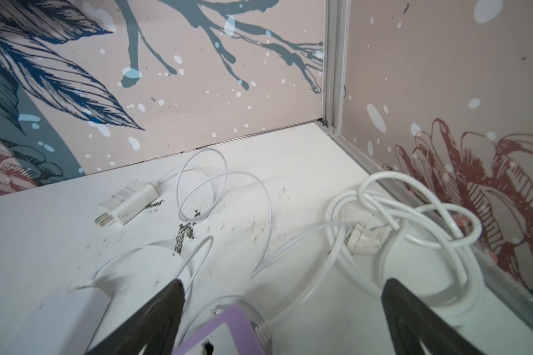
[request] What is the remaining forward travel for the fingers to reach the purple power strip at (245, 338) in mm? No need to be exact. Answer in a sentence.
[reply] The approach-axis offset between the TCP and the purple power strip at (245, 338) is 18 millimetres.
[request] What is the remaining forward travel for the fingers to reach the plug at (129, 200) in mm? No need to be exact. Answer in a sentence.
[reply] The approach-axis offset between the TCP and the plug at (129, 200) is 179 millimetres.
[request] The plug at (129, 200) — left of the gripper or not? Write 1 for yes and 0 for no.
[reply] 1
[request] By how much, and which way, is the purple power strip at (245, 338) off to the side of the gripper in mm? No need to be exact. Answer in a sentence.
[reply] The arm's lateral step to align the jaws with the purple power strip at (245, 338) is 28 millimetres left.
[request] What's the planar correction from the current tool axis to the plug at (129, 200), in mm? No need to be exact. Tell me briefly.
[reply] Move the gripper 218 millimetres left and 73 millimetres down.
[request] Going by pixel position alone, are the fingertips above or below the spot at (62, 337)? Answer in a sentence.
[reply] In the image, the fingertips are above the spot at (62, 337).
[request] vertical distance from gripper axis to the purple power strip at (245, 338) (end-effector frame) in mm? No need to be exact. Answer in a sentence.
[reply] According to the wrist camera, the purple power strip at (245, 338) sits relative to the claw's center line at 77 millimetres down.
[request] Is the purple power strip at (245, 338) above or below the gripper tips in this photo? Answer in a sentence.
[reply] The purple power strip at (245, 338) appears below the gripper tips in the photo.
